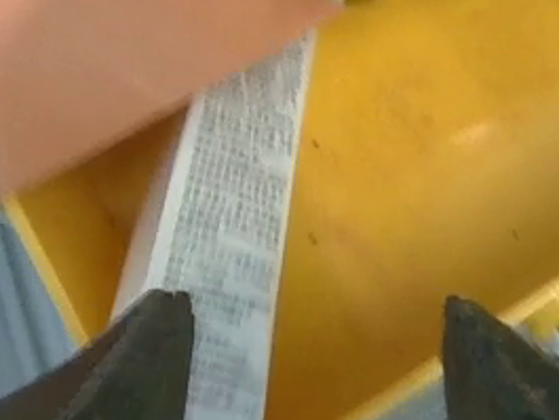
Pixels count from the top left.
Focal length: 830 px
Prompt: Depth estimate for pixel (530, 275), please. In inches, please. Number only.
Response: 10.2

Prompt: So how far away from us is pixel (524, 134) in this picture (inches)? Number only.
Response: 10.6

Prompt: What distance separates pixel (108, 374) from the camera (inches)? Number only.
Response: 4.1

Prompt: Quick sanity check: pixel (519, 7) more than 20 inches out from the camera?
Response: no

Prompt: How far are pixel (258, 172) and pixel (530, 275) from each other (inches)? Number only.
Response: 4.0

Prompt: Give me the depth of pixel (258, 172). In inches, please. Number only.
Response: 8.4

Prompt: What's the depth of pixel (557, 150) in this frame (inches)? Number only.
Response: 10.4

Prompt: What's the z-distance of pixel (437, 288) from the camera (inches)? Number only.
Response: 10.4

